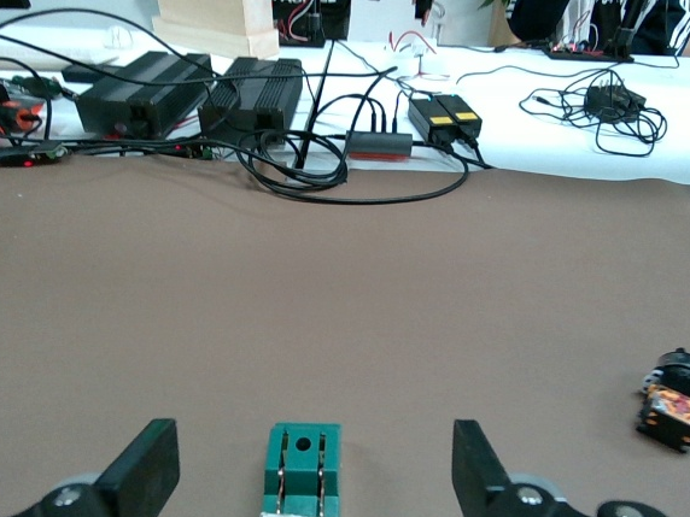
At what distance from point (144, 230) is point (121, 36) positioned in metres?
0.78

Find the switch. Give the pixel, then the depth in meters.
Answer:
(300, 487), 0.254 meters

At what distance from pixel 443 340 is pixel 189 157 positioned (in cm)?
43.5

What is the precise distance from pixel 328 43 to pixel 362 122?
0.56 metres

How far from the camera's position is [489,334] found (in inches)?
15.63

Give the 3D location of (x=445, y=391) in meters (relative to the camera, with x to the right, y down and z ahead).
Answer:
(0.077, 0.101, 0.351)

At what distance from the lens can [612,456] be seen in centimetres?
30.9

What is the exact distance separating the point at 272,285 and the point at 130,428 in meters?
0.17

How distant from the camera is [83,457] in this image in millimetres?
304

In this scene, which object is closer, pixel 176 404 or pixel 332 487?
pixel 332 487

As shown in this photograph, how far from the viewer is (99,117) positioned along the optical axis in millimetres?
679

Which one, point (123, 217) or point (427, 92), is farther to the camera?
point (427, 92)

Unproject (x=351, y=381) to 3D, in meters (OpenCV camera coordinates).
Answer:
(0.005, 0.095, 0.356)

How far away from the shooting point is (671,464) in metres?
0.30

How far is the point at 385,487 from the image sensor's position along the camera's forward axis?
0.29 meters

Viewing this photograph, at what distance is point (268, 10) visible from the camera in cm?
102.1

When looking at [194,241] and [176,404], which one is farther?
[194,241]

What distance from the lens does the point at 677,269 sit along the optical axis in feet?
1.55
